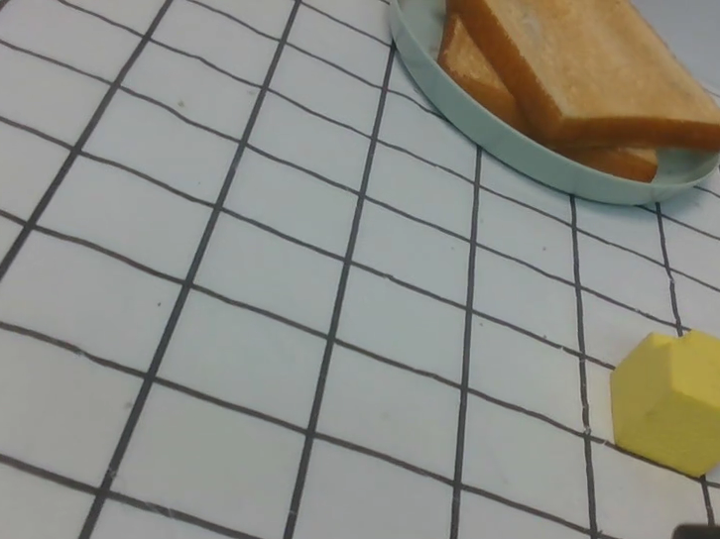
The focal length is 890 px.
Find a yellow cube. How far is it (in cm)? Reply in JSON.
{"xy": [682, 399], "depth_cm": 28.9}
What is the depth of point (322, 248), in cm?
31.0
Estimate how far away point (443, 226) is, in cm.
34.8
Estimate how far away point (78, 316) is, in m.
0.249
